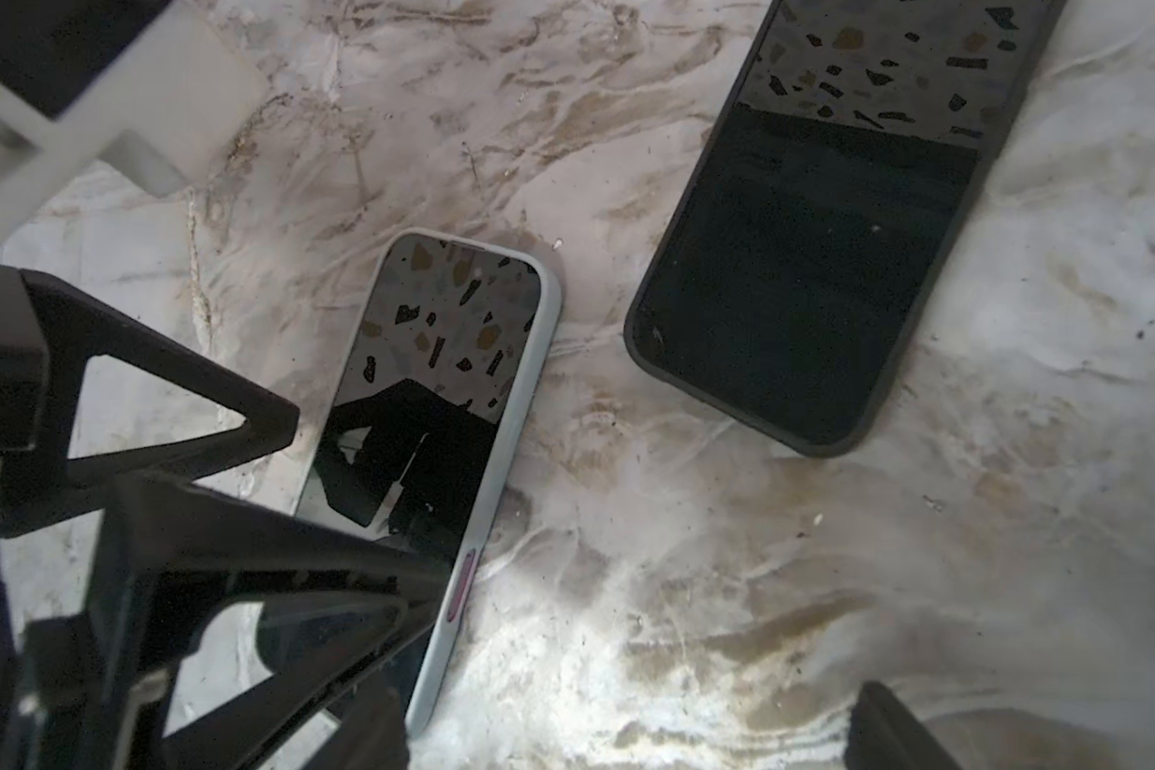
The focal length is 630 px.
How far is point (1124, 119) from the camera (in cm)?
15.5
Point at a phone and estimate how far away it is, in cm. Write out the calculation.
Pixel: (874, 100)
Endpoints: (735, 81), (974, 194)
Size in pixels = √((974 - 735)² + (194 - 81)²) = 264 px
Real size ≈ 7.2 cm
Depth = focal length × real size / size in pixels = 630 × 7.2 / 264 = 17.2 cm
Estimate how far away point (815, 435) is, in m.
0.16
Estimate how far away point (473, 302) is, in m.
0.21
